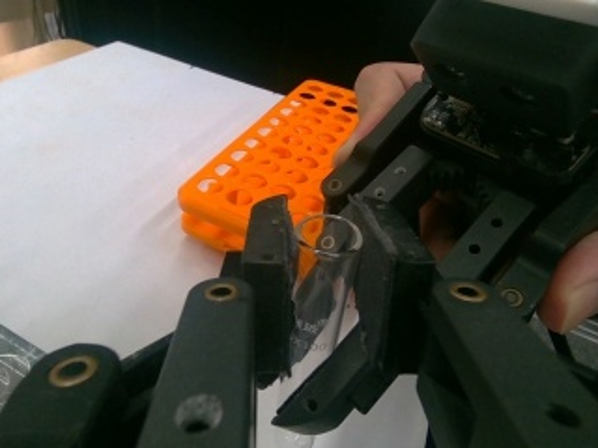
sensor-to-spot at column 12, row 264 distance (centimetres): 25.1
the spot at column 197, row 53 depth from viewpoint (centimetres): 123.8
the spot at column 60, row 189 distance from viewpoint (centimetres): 31.2
